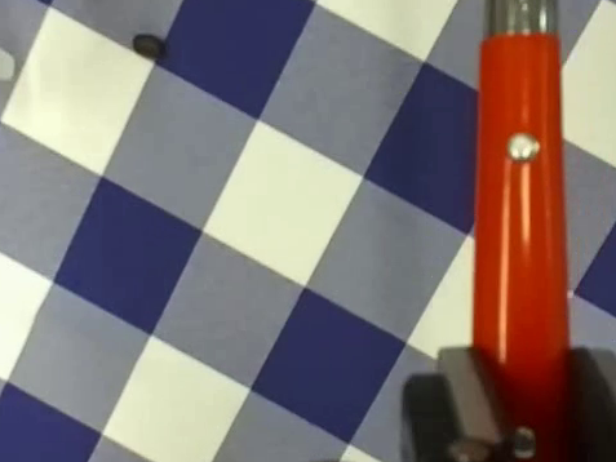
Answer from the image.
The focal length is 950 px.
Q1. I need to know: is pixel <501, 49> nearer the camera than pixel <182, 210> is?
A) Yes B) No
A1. A)

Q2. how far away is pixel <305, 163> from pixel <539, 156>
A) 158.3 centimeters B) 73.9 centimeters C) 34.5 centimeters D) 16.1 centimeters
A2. D)

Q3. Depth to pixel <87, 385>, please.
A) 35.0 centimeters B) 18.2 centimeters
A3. A)

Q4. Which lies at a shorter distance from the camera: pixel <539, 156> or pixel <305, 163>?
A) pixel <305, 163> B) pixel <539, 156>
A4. B)

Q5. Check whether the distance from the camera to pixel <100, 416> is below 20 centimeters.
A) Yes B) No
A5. B)

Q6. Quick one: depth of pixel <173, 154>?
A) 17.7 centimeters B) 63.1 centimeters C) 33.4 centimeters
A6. C)

